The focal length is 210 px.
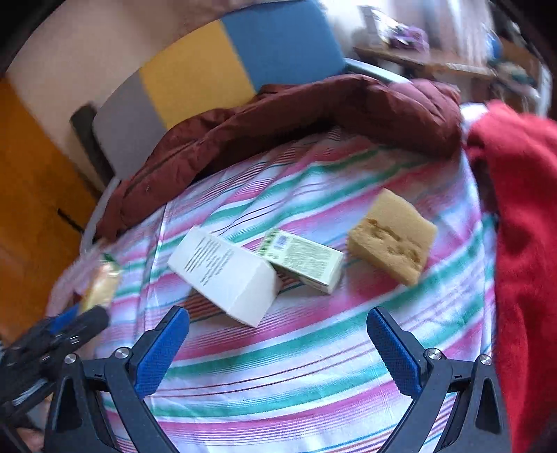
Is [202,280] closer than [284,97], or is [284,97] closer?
[202,280]

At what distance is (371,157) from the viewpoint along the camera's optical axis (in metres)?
0.246

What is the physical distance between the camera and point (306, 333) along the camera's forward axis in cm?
16.8

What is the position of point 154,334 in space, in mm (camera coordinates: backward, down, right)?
(-80, 41, -56)

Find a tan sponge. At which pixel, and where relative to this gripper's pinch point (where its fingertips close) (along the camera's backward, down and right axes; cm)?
(393, 237), offset (-2.6, -4.2, 9.2)

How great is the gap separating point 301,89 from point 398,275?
25.3 cm

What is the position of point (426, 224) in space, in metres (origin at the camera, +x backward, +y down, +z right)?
(-0.148, -0.017, 0.125)

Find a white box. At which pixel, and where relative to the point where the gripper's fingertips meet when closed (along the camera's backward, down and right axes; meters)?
(226,275), offset (-0.034, -0.013, -0.041)

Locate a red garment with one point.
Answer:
(522, 227)

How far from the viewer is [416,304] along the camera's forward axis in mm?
147

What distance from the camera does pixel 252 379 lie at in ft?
0.516

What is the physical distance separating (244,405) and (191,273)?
125 millimetres

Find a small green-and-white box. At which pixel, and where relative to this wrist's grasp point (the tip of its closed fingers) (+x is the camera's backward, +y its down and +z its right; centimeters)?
(303, 260), offset (-4.3, -2.4, 1.9)

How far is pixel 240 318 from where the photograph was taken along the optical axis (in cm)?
15.9

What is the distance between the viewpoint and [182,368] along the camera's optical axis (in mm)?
178

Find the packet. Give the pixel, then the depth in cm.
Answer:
[101, 285], 12.1 cm

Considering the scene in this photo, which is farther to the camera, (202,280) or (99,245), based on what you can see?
(99,245)

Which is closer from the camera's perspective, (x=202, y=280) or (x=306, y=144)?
(x=202, y=280)

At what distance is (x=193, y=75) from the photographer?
558 millimetres

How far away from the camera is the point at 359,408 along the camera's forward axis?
118mm

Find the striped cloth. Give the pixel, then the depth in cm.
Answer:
(296,376), 15.0 cm

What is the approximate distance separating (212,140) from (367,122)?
235mm

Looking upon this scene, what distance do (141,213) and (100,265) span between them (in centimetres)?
23.3
